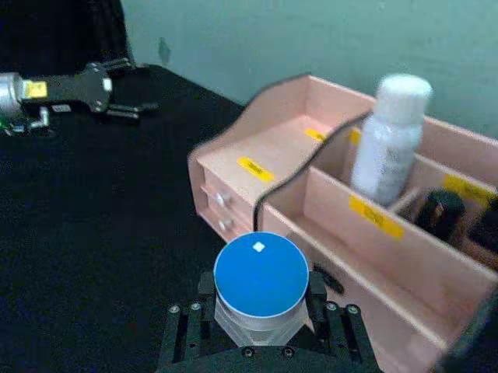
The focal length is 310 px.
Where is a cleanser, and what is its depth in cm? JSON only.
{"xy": [390, 140], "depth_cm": 22.7}
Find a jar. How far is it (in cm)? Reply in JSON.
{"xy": [261, 282], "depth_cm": 14.7}
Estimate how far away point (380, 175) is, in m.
0.246
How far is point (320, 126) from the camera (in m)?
0.394
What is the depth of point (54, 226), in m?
0.375
